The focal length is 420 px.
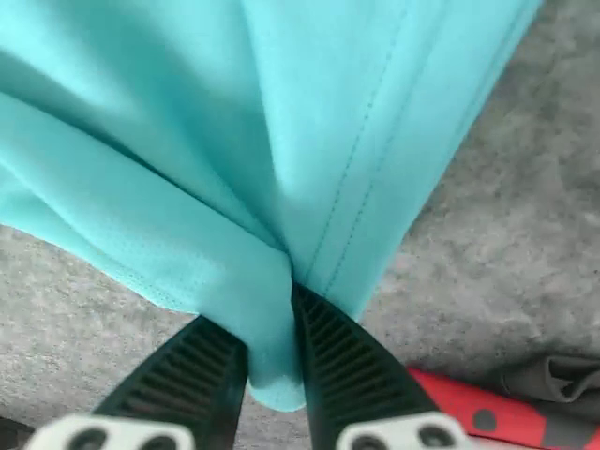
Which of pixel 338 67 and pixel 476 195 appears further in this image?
pixel 476 195

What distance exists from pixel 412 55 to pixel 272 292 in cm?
6.9

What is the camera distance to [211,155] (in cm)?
12.2

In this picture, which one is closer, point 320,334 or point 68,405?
point 320,334

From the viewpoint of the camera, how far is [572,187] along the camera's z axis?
123 millimetres

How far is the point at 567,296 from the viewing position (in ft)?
0.485

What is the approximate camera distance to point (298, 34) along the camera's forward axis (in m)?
0.099

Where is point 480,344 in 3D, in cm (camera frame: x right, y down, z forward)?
(6.8, 4.7, 16.8)

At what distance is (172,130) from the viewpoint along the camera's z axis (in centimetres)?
11.7

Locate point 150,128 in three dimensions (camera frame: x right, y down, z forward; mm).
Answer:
(-43, -26, 115)

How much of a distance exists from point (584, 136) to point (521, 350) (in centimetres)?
9.1

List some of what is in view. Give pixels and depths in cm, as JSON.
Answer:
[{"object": "teal shirt", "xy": [282, 141], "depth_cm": 11.2}]

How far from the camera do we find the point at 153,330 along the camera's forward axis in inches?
7.45

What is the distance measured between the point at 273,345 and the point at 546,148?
9.2cm

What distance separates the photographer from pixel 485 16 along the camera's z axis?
9.3cm

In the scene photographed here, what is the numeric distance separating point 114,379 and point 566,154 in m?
0.223

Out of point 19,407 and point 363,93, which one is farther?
point 19,407

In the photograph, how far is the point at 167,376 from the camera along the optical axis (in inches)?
3.53
